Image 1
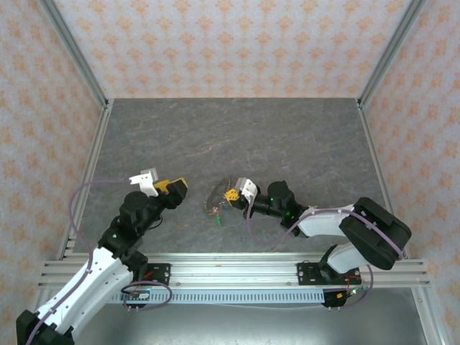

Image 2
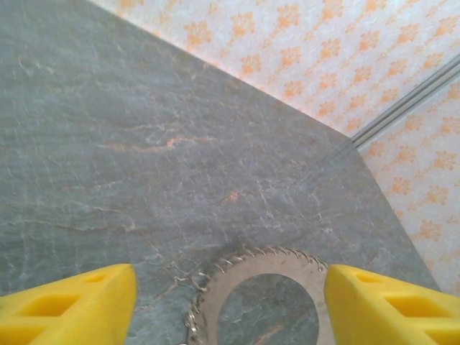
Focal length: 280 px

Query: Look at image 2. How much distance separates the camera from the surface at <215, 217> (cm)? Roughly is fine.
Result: Roughly 35cm from the viewpoint.
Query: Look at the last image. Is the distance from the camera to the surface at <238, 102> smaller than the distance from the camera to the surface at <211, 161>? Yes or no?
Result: no
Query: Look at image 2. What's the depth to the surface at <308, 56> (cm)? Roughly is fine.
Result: I'd say 66cm.
